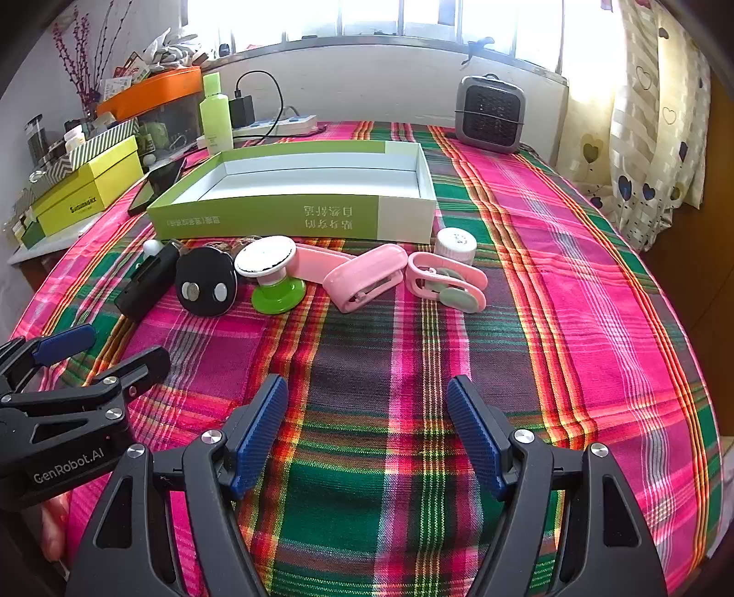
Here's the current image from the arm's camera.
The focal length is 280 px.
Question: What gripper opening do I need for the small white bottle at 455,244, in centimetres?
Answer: 2.7

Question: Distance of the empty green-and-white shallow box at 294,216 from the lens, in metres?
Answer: 0.188

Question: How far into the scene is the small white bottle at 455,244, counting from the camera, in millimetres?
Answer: 166

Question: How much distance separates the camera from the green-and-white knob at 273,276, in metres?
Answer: 0.141

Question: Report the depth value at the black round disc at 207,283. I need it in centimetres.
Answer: 14.5

